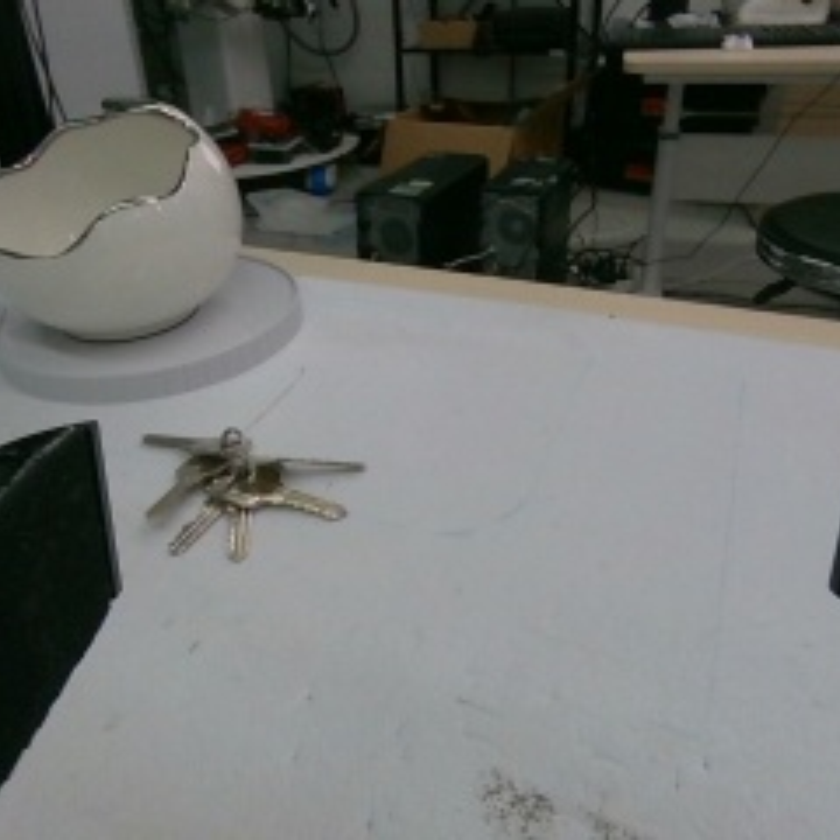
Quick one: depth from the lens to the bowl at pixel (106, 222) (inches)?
approximately 13.3 inches
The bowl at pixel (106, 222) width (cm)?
approximately 12.7 centimeters
